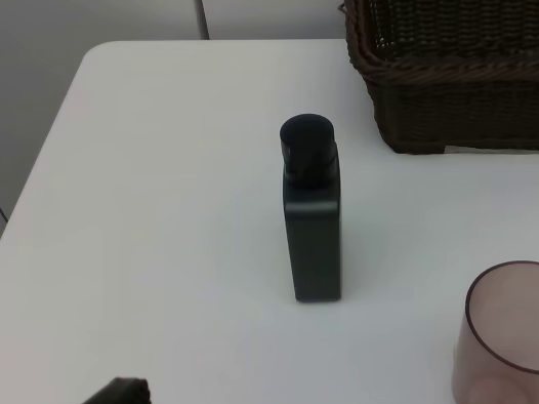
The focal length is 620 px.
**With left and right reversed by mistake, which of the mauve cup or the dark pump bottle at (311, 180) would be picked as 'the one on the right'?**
the dark pump bottle

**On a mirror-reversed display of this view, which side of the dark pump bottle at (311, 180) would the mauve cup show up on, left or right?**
left

